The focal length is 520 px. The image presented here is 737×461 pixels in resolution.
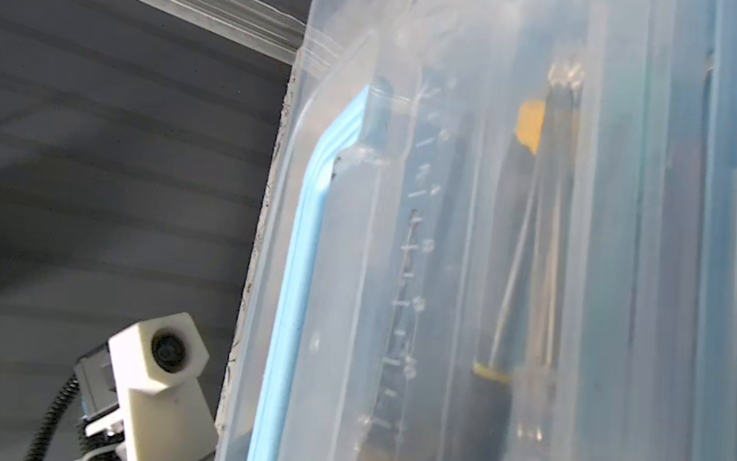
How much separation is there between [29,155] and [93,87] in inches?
3.92

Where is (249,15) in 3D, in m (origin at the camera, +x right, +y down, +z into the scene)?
(-0.154, -0.280, 0.777)

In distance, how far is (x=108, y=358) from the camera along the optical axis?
280mm

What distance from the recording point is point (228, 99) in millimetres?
783

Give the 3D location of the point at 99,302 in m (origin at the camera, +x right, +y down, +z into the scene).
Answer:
(-0.303, 0.079, 0.710)

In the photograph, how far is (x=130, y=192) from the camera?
72.9cm

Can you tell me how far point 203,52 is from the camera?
2.534 ft

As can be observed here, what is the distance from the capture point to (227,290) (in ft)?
2.517

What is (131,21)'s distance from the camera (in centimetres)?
74.0

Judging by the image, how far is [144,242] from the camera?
73.2 centimetres

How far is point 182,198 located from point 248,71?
0.626ft

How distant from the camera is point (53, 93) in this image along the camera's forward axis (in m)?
0.703

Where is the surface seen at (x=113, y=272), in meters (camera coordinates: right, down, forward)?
(-0.291, 0.046, 0.717)

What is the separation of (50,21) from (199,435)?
1.972 feet

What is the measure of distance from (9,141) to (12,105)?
0.038 metres

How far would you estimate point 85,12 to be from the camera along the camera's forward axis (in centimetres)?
72.1

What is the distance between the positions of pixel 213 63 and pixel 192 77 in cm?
3.4

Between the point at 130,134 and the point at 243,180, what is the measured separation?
13.9 cm
